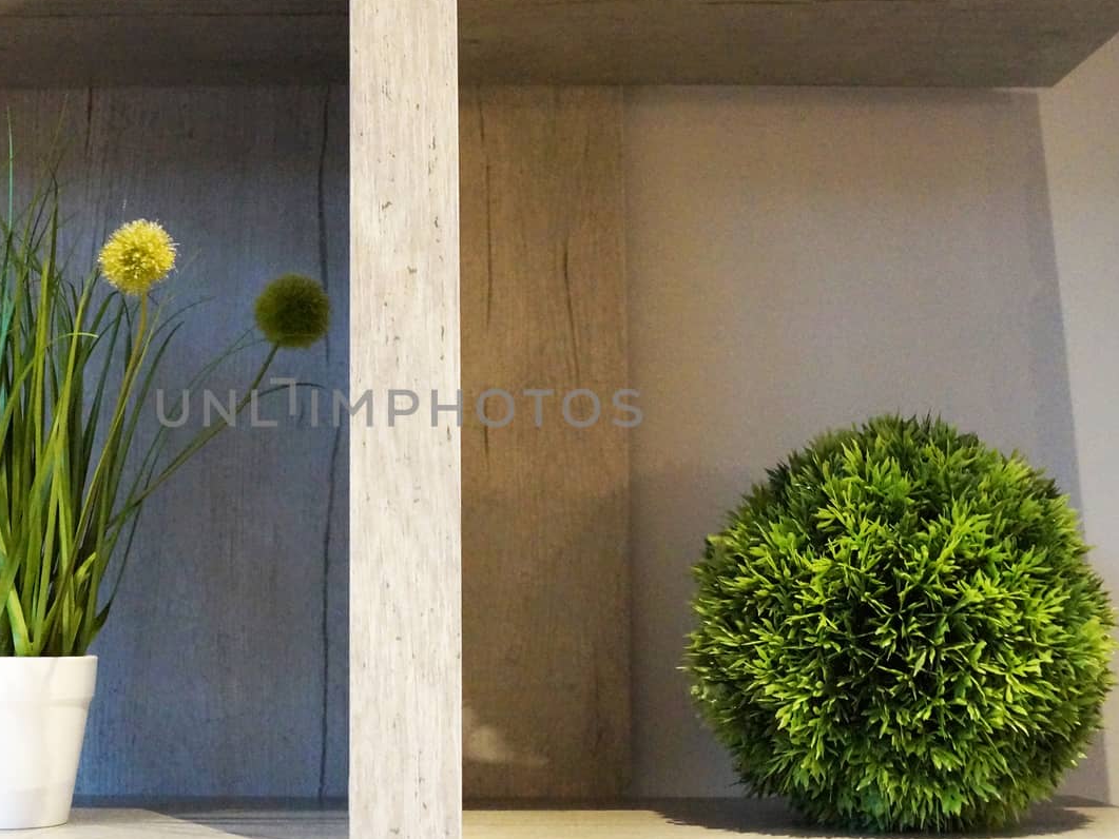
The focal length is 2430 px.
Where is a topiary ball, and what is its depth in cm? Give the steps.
Position in the image: (901, 632)
Opposite edges: (705, 554), (1096, 709)
Size in the image = sqrt((1096 - 705)^2 + (709 - 554)^2) = 421 px
Real size ≈ 19.0 cm
Distance from the camera = focal length * real size / size in the image = 2430 * 19.0 / 421 = 109.7 cm
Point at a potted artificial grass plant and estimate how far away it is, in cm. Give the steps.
Position in the image: (3, 470)
Opposite edges: (3, 824), (13, 161)
Size in the image = sqrt((13 - 3)^2 + (824 - 161)^2) = 663 px
Real size ≈ 31.1 cm
Distance from the camera = focal length * real size / size in the image = 2430 * 31.1 / 663 = 114.0 cm
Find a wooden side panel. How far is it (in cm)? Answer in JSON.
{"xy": [394, 367], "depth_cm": 101.1}
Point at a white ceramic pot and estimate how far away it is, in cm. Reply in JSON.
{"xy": [4, 737], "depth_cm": 110.3}
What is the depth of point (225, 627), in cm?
129.3
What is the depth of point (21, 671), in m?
1.10
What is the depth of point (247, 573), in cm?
129.7
